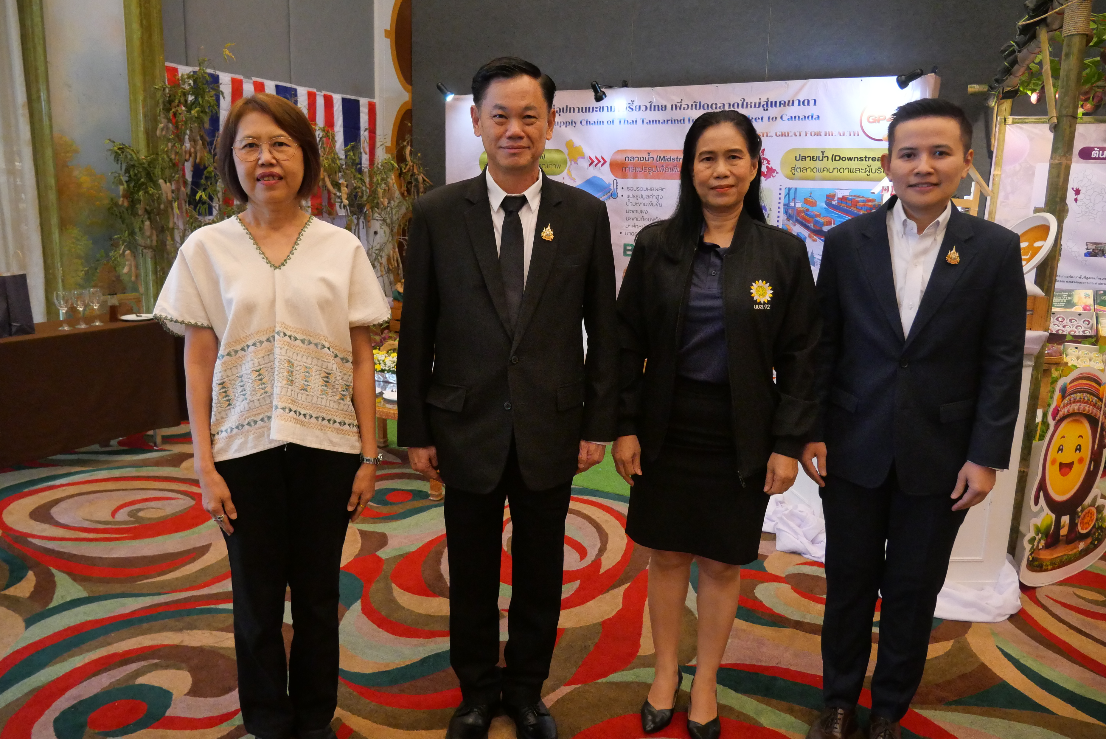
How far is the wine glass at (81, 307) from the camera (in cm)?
403.0
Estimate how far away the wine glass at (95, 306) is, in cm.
417.0
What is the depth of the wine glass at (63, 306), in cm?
390.0
